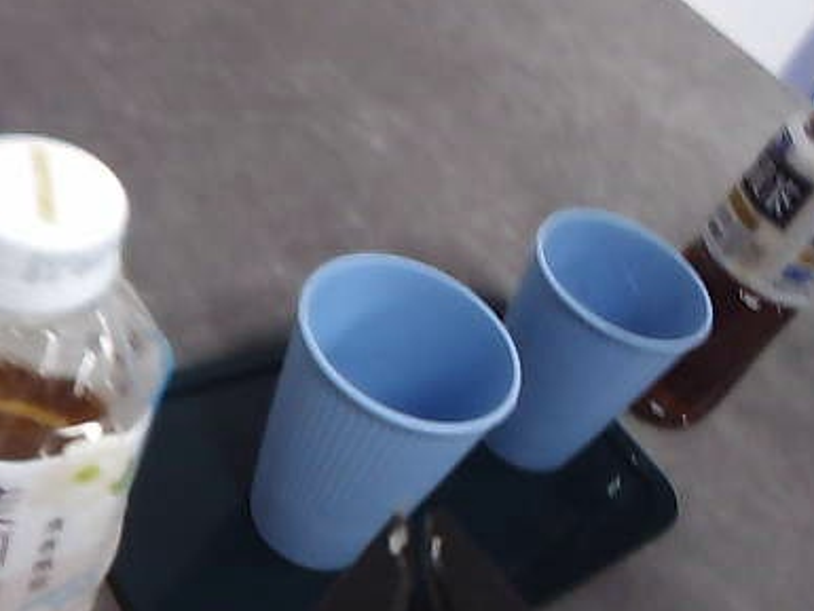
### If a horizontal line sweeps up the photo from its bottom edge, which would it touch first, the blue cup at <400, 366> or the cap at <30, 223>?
the blue cup

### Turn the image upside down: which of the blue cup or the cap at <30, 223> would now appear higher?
the blue cup

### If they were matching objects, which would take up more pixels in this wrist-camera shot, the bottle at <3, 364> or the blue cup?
the bottle

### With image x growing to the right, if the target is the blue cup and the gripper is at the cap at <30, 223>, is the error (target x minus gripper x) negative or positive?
positive

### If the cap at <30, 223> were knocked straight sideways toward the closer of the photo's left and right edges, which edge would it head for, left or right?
left

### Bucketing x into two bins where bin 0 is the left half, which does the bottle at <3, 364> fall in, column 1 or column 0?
column 0

